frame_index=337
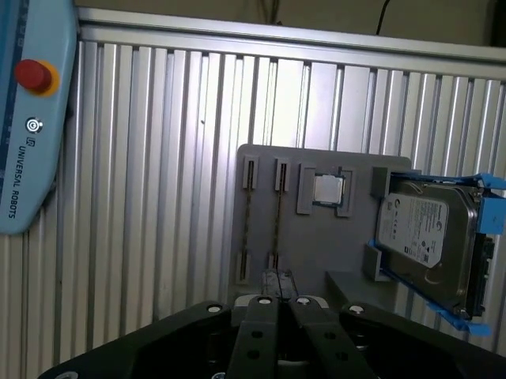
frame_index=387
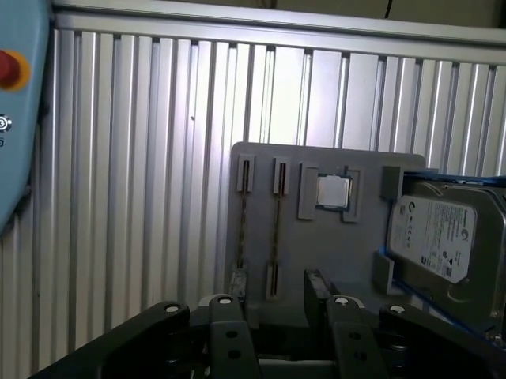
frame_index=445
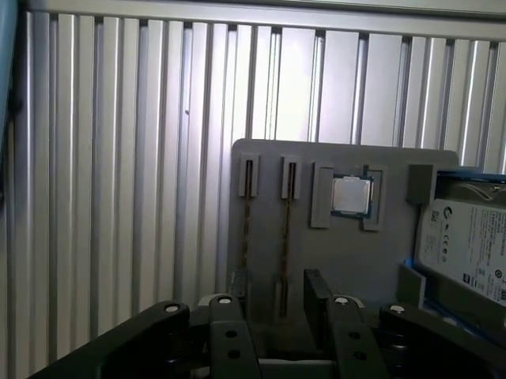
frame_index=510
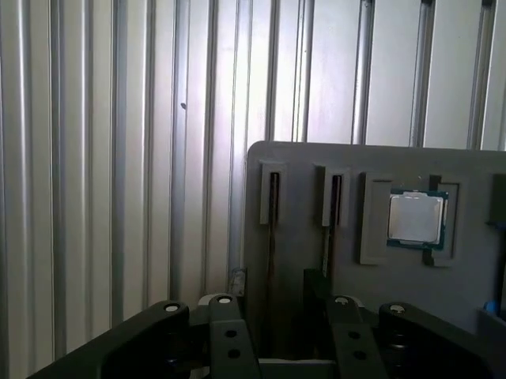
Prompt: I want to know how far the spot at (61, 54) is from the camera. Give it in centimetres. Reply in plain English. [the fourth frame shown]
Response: Around 20.0 cm.

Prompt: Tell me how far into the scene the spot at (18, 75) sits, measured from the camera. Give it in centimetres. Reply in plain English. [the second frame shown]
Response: Its depth is about 28.4 cm.

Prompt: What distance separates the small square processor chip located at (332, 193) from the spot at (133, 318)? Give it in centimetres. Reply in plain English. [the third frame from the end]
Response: About 25.6 cm, straight-line.

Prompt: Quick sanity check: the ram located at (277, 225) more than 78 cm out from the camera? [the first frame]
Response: no

